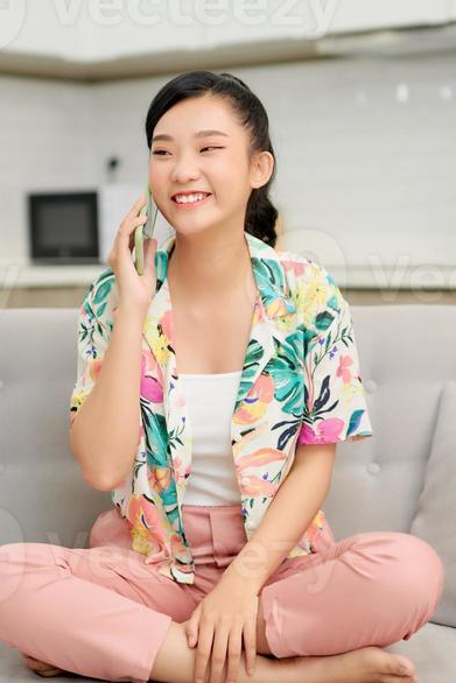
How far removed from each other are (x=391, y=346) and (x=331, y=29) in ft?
7.08

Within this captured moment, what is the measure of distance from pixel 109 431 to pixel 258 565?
0.27 m

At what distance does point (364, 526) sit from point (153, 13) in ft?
9.31

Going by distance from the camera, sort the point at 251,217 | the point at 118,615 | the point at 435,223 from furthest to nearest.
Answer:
the point at 435,223 → the point at 251,217 → the point at 118,615

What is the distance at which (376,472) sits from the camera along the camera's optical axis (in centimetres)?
190

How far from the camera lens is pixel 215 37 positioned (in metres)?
4.09

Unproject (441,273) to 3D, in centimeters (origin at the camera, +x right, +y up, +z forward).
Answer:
(61, 19, 330)

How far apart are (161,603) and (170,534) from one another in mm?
101

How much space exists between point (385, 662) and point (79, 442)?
1.65ft

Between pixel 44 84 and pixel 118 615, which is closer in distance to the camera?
pixel 118 615

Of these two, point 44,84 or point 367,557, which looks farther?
point 44,84

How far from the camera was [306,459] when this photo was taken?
1.66m

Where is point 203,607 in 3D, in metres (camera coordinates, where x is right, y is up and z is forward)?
(-0.03, -0.34, 1.50)

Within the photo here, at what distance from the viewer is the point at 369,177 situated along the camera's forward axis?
165 inches

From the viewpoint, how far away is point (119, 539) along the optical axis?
1.73 m

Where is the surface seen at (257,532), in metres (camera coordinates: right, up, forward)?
(0.04, -0.26, 1.58)

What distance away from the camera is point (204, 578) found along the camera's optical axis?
1.63 meters

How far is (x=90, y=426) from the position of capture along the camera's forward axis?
159 cm

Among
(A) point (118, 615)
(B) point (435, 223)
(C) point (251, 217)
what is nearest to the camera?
(A) point (118, 615)

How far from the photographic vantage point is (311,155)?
4.32 metres

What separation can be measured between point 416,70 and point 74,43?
1.30 meters

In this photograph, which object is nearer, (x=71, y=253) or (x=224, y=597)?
(x=224, y=597)

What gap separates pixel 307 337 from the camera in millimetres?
1693
